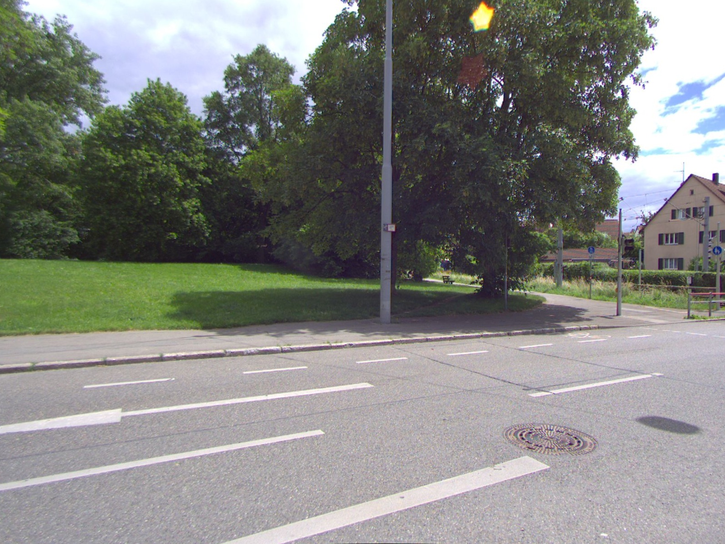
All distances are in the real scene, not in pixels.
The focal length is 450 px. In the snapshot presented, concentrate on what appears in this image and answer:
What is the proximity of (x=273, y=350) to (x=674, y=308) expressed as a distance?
18259 mm

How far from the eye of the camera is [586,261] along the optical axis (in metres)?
45.6

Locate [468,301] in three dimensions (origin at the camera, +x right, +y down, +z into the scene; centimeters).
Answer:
(415, 112, 1718)

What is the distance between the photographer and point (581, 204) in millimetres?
16995

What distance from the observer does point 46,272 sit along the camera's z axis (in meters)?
22.2

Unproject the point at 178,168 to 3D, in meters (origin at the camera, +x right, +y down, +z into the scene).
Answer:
(-14.14, -7.63, 35.39)

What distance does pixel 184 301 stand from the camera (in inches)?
586

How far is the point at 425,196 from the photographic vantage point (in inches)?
638

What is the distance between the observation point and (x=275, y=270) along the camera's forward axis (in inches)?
1289

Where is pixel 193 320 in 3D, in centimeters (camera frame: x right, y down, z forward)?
(-419, 116, 1139)

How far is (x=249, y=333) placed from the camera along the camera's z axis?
32.7ft

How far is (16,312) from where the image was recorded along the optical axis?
11.7 meters

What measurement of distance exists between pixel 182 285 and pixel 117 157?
1980 centimetres

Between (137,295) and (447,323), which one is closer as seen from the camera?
(447,323)

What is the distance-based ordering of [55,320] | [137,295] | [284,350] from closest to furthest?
1. [284,350]
2. [55,320]
3. [137,295]

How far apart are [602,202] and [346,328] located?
13.3m

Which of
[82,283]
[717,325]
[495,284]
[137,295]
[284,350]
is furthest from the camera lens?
[495,284]

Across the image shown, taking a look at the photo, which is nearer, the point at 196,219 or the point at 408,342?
the point at 408,342

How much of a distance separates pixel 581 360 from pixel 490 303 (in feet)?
30.8

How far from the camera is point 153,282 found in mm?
20447

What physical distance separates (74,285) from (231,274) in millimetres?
10648

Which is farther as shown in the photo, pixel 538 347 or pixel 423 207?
pixel 423 207

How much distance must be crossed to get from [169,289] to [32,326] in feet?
24.4
